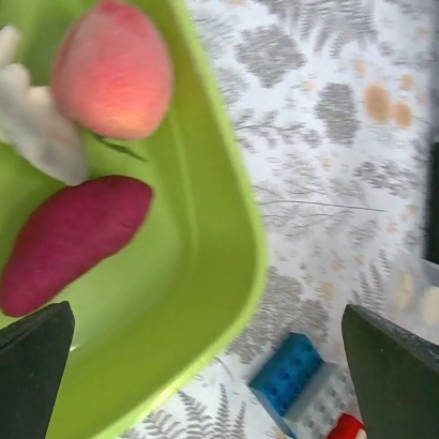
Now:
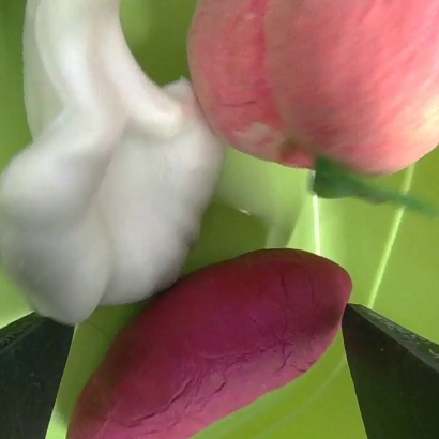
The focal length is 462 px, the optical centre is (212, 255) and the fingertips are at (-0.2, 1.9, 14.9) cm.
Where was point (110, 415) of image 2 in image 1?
[18, 273]
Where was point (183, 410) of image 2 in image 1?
[60, 259]
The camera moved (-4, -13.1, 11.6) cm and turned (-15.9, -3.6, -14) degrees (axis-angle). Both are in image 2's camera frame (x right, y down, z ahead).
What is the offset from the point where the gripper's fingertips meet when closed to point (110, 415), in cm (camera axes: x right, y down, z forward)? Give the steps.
Match in image 1: (18, 273)
Lens distortion: small
Without the rotation = (18, 273) rotated by (15.9, 3.6, 14) degrees = (61, 99)
Shift in y = 99 - 415 = -316 px
Pixels from centre = 99 - 255 = -156 px
Depth = (focal length · move down - pixels from centre · move ahead) / shift = (462 · (-13.1) - (-156) · 11.6) / (-316) = (-6052.2 - (-1809.6)) / (-316) = -4242.6 / (-316) = 13.4 cm
Right of the camera = (x - centre x) · depth / focal length = (110 - 212) · 13.4 / 462 = -3.0 cm
Down from the camera = (y - centre y) · depth / focal length = (415 - 255) · 13.4 / 462 = 4.6 cm
Offset = (right, down, depth) - fingertips = (-3.0, 4.6, 13.4) - (-0.2, 1.9, 14.9) = (-2.8, 2.7, -1.5) cm
Would closing now pinch that exact spot? maybe
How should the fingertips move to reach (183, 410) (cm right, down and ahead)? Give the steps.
Match in image 1: (60, 259)
Lens distortion: small
Without the rotation = (60, 259) rotated by (15.9, 3.6, 14) degrees = (105, 95)
Shift in y = 95 - 410 = -315 px
Pixels from centre = 95 - 255 = -160 px
Depth = (focal length · move down - pixels from centre · move ahead) / shift = (462 · (-13.1) - (-160) · 11.6) / (-315) = (-6052.2 - (-1856)) / (-315) = -4196.2 / (-315) = 13.3 cm
Right of the camera = (x - centre x) · depth / focal length = (183 - 212) · 13.3 / 462 = -0.8 cm
Down from the camera = (y - centre y) · depth / focal length = (410 - 255) · 13.3 / 462 = 4.5 cm
Offset = (right, down, depth) - fingertips = (-0.8, 4.5, 13.3) - (-0.2, 1.9, 14.9) = (-0.6, 2.6, -1.6) cm
Would closing now pinch that exact spot? maybe
